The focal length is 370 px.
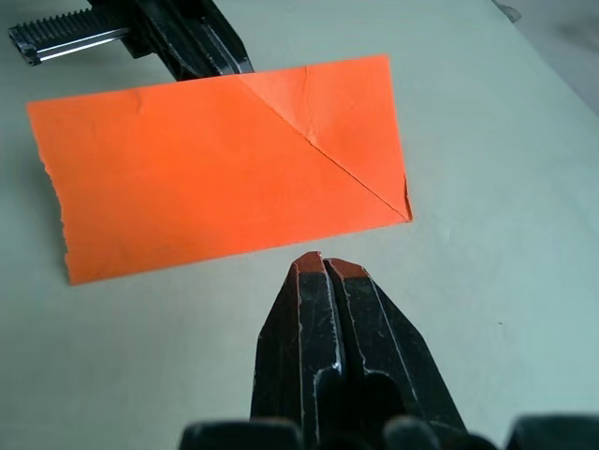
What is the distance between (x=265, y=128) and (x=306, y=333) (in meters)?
0.10

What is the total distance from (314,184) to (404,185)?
4.8cm

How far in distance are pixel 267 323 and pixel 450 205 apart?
140mm

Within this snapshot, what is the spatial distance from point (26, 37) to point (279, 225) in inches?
4.72

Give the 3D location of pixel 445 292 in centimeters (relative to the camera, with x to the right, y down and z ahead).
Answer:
(6.3, 3.0, 15.8)

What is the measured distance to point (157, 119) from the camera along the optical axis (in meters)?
0.14

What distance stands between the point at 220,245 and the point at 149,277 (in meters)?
0.03

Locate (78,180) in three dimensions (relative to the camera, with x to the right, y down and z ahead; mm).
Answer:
(-81, -16, 133)

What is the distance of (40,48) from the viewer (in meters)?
0.14

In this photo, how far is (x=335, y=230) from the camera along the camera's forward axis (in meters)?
0.17

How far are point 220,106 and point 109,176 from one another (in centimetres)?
4.9

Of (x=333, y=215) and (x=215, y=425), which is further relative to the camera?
(x=333, y=215)

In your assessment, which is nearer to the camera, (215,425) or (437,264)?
(215,425)

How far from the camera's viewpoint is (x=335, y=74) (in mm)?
146

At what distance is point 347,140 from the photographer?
0.15 metres

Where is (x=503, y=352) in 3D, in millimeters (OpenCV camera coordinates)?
(82, 52, 146)

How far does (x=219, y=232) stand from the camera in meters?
0.15

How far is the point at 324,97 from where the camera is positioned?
5.80 inches

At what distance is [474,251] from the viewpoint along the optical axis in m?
0.17

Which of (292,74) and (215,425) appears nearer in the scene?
(215,425)

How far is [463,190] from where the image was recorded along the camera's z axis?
19.0 centimetres
